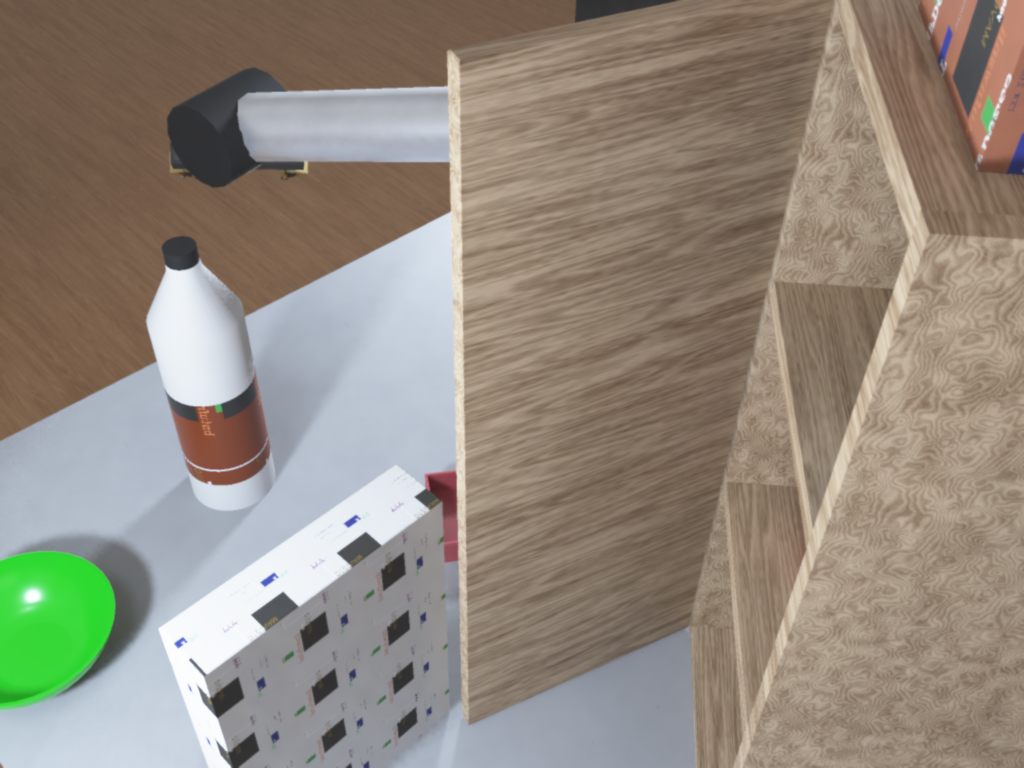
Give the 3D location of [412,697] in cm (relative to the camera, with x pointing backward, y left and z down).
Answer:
(-90.6, 8.3, 26.2)

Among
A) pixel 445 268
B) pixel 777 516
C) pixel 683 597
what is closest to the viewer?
pixel 777 516

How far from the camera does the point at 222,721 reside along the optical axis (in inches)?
28.01

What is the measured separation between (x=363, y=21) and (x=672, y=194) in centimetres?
337.6

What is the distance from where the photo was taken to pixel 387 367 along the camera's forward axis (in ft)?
4.28

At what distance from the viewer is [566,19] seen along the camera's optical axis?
3.81m

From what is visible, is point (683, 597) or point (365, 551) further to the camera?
point (683, 597)

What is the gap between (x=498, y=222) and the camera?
0.60 m

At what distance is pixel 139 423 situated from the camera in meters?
1.23

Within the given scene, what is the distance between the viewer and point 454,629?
3.411 feet

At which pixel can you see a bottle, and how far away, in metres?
(210,381), 1.014 metres

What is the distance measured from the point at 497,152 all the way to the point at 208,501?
2.261 feet

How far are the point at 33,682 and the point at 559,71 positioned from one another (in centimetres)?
76.3

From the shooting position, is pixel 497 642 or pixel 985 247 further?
pixel 497 642

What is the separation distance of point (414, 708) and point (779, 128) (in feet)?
1.84

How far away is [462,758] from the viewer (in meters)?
0.94

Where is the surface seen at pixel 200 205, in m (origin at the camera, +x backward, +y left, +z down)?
(-2.943, 0.847, -0.485)

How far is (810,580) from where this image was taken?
1.923 ft
